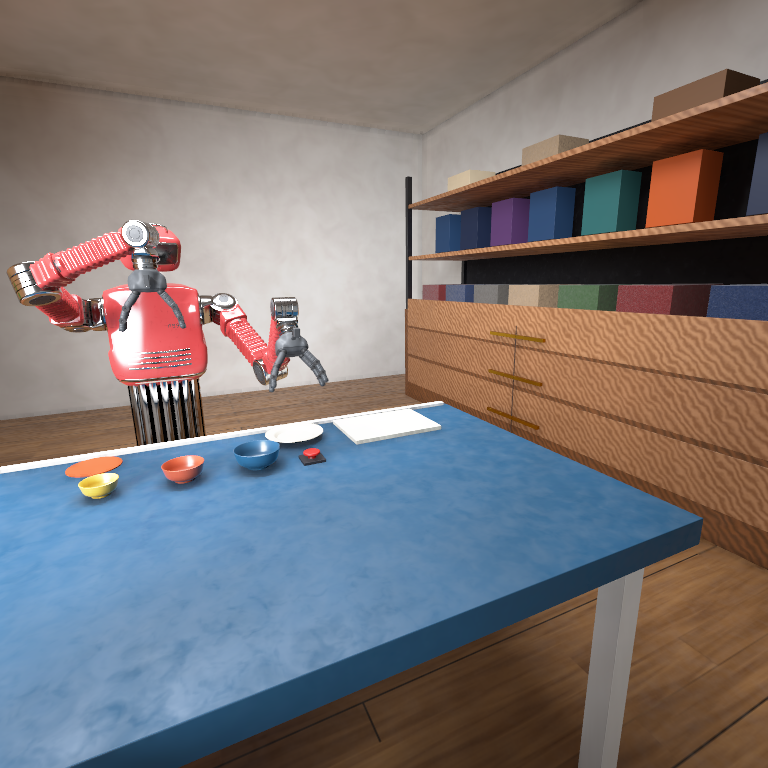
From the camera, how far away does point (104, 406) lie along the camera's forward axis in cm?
452.2

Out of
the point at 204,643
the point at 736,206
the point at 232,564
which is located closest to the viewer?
the point at 204,643

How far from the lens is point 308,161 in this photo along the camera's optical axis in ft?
16.00

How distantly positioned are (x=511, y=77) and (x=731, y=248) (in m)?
2.57

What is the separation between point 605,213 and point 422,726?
2830mm

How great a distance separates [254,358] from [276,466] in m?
0.53

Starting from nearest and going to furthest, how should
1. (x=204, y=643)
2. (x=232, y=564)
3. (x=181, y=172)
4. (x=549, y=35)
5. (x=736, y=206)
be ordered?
(x=204, y=643) < (x=232, y=564) < (x=736, y=206) < (x=549, y=35) < (x=181, y=172)

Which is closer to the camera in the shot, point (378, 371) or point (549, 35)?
point (549, 35)

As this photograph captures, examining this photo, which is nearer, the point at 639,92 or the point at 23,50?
the point at 639,92

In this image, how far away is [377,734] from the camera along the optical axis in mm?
1226

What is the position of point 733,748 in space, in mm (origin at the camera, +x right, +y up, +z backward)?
(947, -988, -1175)

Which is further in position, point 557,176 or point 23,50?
point 23,50

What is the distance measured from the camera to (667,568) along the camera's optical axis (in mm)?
1902

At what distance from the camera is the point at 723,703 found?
4.261 ft

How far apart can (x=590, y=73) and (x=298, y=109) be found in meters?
2.81

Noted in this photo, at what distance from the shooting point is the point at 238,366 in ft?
16.44

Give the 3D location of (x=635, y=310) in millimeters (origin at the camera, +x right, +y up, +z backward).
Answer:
(1431, 418, -2468)

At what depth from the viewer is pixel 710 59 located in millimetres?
2526

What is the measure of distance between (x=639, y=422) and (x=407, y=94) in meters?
3.73

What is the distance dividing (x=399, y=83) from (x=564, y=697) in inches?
179.86

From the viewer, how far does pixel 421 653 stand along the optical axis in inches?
24.41

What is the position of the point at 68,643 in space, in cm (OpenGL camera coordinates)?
(-43.4, -35.7, -59.6)

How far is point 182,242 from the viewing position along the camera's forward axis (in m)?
4.52
